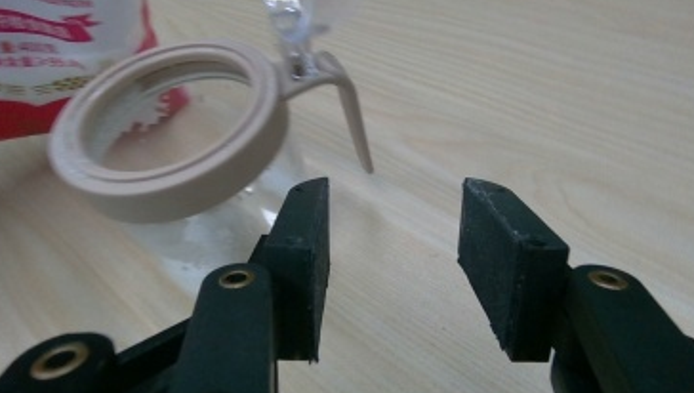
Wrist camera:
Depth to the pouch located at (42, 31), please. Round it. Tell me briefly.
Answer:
It's about 19cm away.
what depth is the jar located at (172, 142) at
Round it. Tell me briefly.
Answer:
Looks like 27cm.
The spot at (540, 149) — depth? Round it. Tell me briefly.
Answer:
I'd say 23cm.
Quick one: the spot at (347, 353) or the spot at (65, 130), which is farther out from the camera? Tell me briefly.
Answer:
Farther: the spot at (347, 353)
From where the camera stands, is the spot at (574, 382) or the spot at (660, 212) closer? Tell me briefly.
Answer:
The spot at (574, 382) is in front.
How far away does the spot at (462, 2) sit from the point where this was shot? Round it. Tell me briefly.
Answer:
33cm.
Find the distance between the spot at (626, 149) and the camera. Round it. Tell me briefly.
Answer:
Estimated at 22cm.
